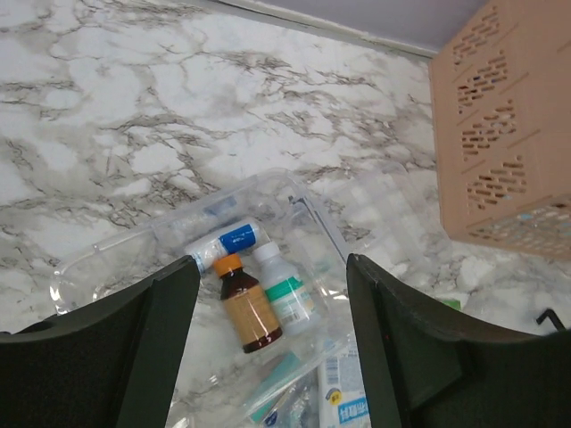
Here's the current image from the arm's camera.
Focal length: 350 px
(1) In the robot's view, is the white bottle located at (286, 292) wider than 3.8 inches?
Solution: No.
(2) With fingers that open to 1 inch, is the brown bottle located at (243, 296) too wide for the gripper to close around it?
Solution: Yes.
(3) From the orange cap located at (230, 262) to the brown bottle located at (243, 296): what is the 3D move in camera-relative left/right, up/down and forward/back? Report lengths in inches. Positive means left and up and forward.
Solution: (-0.6, -1.3, -0.6)
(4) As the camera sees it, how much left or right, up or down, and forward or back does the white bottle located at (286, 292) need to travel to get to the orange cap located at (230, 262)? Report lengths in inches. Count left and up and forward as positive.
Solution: (2.3, 1.2, 0.0)
